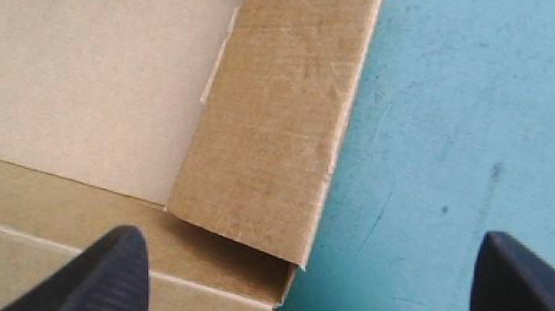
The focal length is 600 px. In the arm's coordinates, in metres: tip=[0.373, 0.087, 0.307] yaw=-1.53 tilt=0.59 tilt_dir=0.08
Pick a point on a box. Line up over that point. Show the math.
Box: at (142, 21)
Where the gripper would land: (314, 260)
Gap right in the picture ≈ -0.105 m
Gap up in the picture ≈ 0.139 m
Picture right, in the arm's axes = (cos(yaw), sin(yaw)) = (cos(-1.53), sin(-1.53)) = (0.041, -0.999)
Picture up, in the arm's axes = (-sin(yaw), cos(yaw)) = (0.999, 0.041)
Move = gap right * picture right + gap up * picture up = -0.105 * (0.041, -0.999) + 0.139 * (0.999, 0.041) = (0.135, 0.111) m
Goal = tip + move = (0.373, 0.087) + (0.135, 0.111) = (0.508, 0.198) m
Length of the move = sqrt(0.135^2 + 0.111^2) = 0.175 m
Lined up to begin with (within 0.02 m)? 0.175 >= 0.02, so no
